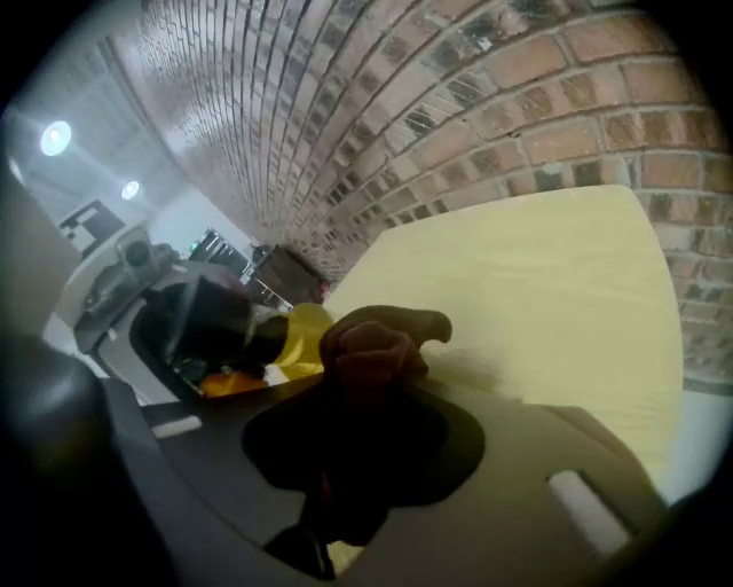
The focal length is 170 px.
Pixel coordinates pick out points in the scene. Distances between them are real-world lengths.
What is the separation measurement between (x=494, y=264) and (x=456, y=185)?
208 millimetres

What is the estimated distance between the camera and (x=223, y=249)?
3.957 metres

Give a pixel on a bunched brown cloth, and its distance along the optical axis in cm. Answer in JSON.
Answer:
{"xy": [375, 341], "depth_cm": 9.6}

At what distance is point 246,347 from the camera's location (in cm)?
9.2

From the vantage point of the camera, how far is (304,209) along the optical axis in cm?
82.1

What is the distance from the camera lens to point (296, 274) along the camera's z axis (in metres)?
1.809

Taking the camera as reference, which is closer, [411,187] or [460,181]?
[460,181]

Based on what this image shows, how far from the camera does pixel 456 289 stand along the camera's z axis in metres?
0.213

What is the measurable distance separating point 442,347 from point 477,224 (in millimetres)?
228

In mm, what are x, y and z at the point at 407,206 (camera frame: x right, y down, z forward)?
(107, -215, 434)

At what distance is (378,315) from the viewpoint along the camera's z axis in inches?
4.54

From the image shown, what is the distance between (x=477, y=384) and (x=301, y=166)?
738mm

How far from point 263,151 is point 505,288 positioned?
91.5cm

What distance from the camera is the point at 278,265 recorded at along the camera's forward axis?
1702 millimetres

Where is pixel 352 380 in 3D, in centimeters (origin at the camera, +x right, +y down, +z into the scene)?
(-0.8, 5.1, 8.7)

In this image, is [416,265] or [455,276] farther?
[416,265]

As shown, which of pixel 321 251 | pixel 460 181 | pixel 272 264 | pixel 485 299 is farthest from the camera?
pixel 272 264

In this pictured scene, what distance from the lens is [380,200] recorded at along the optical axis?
0.471m
